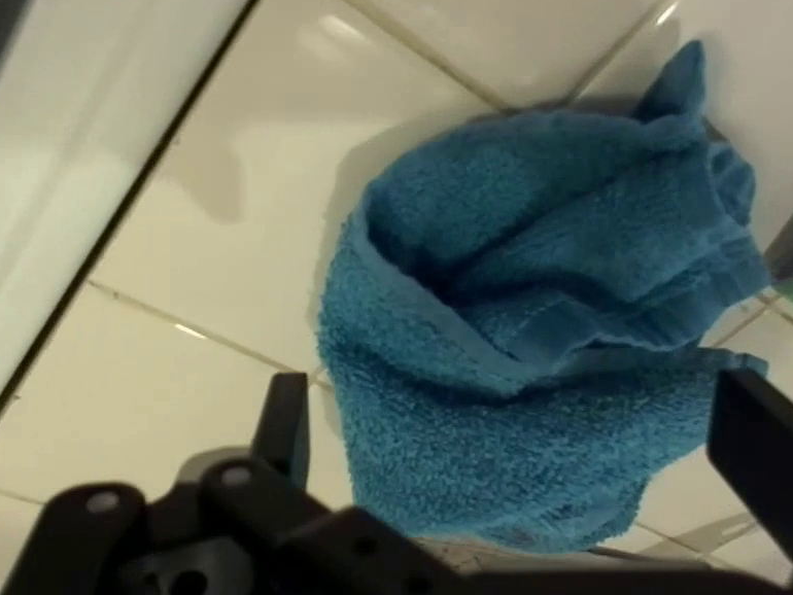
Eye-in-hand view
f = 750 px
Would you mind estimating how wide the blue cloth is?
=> 12.4 centimeters
